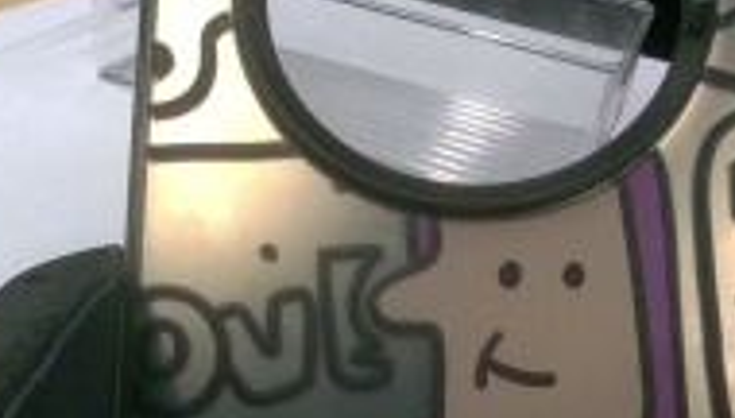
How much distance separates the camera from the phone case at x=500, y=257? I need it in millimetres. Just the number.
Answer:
81
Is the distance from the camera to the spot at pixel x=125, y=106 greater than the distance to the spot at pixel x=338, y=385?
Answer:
Yes
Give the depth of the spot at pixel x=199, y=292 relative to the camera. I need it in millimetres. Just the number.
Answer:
81
